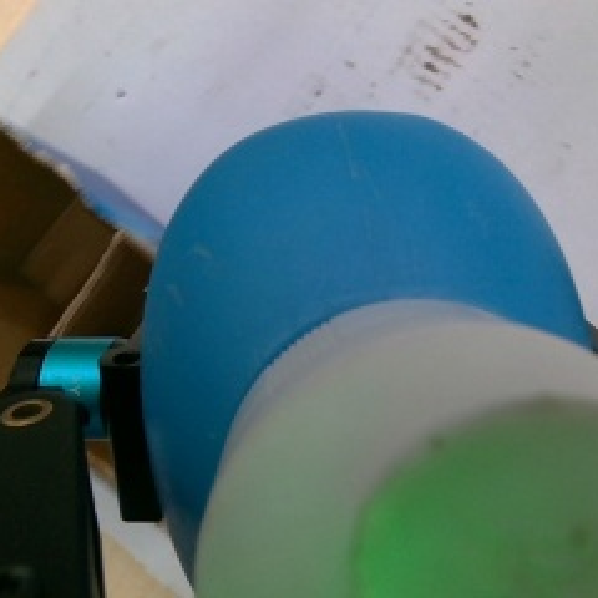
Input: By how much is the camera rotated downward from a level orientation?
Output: 87°
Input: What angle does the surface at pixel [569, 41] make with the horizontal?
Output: 2°
